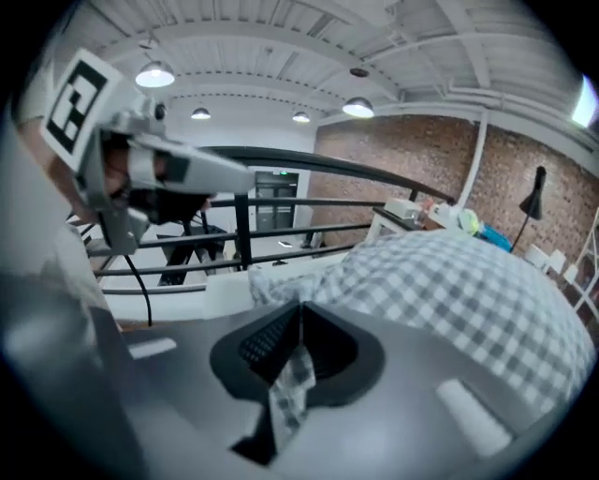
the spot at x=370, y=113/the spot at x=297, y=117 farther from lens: the spot at x=297, y=117
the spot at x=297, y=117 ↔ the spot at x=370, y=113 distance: 9.1 ft
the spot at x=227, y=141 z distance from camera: 14.2 ft
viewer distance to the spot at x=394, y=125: 7.8 ft
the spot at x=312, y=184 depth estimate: 20.8 ft
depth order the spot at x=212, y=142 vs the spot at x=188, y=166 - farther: the spot at x=212, y=142
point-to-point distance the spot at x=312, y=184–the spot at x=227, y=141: 13.0 ft
